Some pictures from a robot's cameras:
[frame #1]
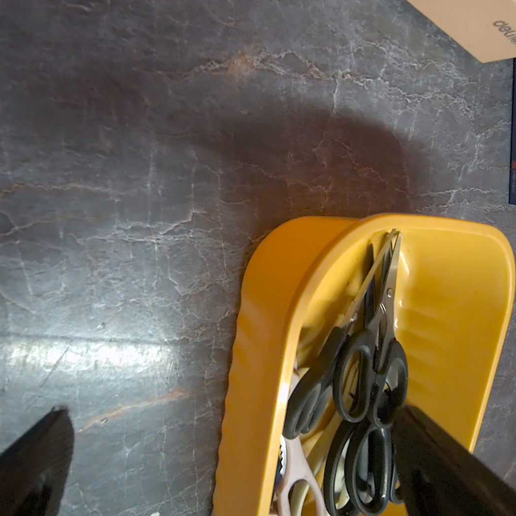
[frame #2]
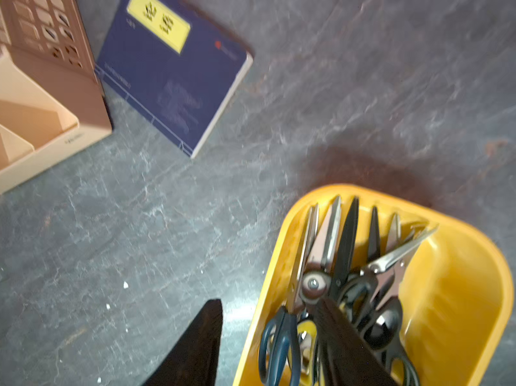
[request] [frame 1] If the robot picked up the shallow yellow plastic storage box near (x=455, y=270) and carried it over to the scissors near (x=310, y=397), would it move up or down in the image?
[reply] Down
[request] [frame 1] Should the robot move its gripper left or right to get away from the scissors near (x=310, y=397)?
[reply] Left
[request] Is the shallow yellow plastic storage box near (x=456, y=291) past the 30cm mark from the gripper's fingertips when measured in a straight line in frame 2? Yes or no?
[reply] No
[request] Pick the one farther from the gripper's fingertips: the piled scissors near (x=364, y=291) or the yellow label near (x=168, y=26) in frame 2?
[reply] The yellow label
